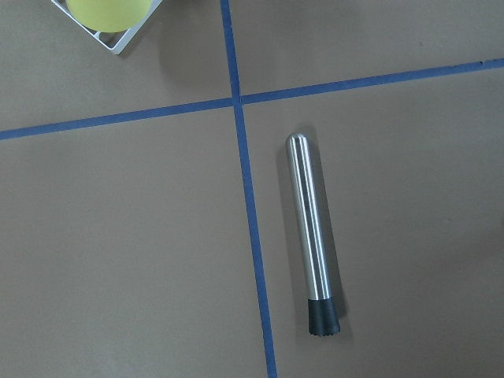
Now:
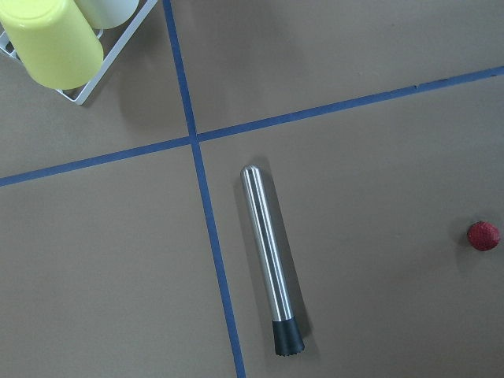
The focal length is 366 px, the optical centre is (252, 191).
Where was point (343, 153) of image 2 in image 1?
[397, 128]
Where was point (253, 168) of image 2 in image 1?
[301, 136]
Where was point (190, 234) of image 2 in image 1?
[227, 202]
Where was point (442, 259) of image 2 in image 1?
[492, 249]
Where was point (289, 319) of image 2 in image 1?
[327, 298]
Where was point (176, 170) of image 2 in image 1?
[216, 133]
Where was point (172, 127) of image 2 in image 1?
[215, 86]
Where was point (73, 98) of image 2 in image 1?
[110, 46]
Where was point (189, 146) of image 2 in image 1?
[231, 108]
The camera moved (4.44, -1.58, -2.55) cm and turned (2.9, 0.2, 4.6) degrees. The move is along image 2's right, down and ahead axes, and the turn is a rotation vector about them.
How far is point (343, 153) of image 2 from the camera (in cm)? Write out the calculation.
Match in image 1: (397, 128)
Lens distortion: small
Without the rotation = (397, 128) rotated by (-2.9, -0.2, -4.6) degrees = (390, 136)
Shift in x = 390 - 343 = 47 px
Pixels from centre = 390 - 252 = 138 px
Depth = (focal length * move right - pixels from centre * move ahead) / shift = (366 * 4.44 - 138 * (-2.55)) / 47 = (1625.04 - (-351.9)) / 47 = 1976.94 / 47 = 42.1 cm
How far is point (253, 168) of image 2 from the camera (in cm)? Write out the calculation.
Match in image 1: (301, 136)
Lens distortion: small
Without the rotation = (301, 136) rotated by (-2.9, -0.2, -4.6) degrees = (296, 151)
Shift in x = 296 - 253 = 43 px
Pixels from centre = 296 - 252 = 44 px
Depth = (focal length * move right - pixels from centre * move ahead) / shift = (366 * 4.44 - 44 * (-2.55)) / 43 = (1625.04 - (-112.2)) / 43 = 1737.24 / 43 = 40.4 cm
